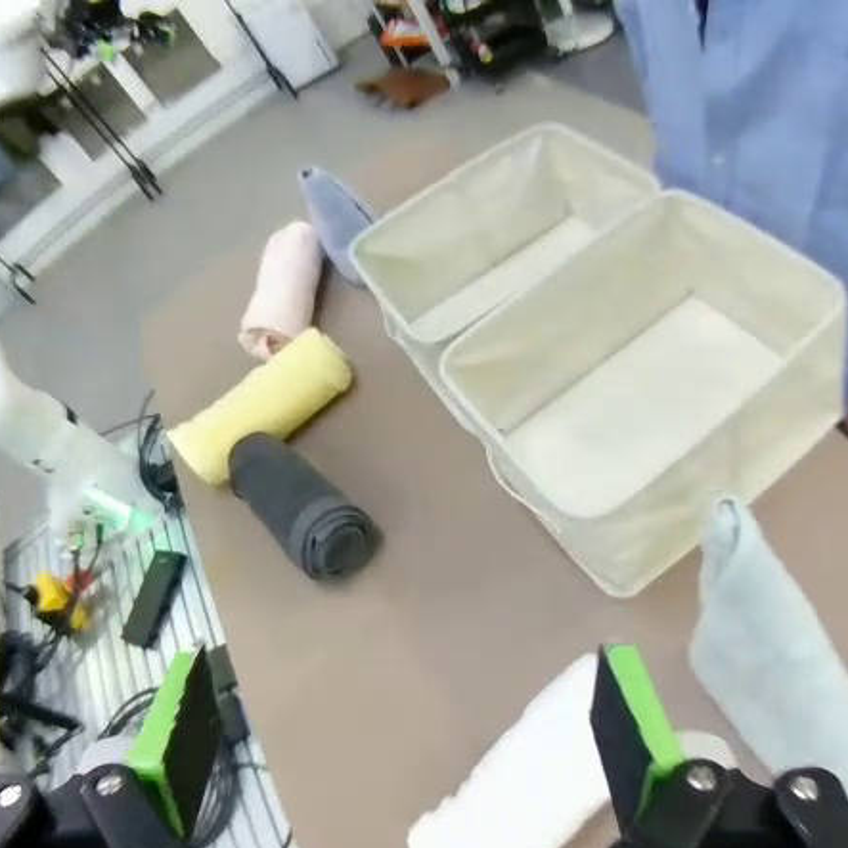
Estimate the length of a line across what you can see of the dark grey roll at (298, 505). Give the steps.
Physical size ≈ 7.4 cm
Edges: (271, 533), (325, 479)
Size in pixels = √((325 - 271)² + (533 - 479)²) = 76 px
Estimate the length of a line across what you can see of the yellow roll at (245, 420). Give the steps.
Physical size ≈ 21.7 cm
Edges: (187, 465), (338, 351)
Size in pixels = √((338 - 187)² + (465 - 351)²) = 189 px
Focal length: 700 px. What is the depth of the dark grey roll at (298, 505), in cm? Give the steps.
Distance = focal length × physical size / size in pixels = 700 × 7.4 / 76 = 68.2 cm
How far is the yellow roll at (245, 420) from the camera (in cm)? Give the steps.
Distance = focal length × physical size / size in pixels = 700 × 21.7 / 189 = 80.4 cm
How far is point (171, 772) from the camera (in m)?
0.11
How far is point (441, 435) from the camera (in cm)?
71.6
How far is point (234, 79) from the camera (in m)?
3.92
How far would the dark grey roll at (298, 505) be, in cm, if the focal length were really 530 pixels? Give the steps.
Distance = focal length × physical size / size in pixels = 530 × 7.4 / 76 = 51.6 cm
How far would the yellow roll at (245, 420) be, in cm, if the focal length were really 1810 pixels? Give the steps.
Distance = focal length × physical size / size in pixels = 1810 × 21.7 / 189 = 207.8 cm
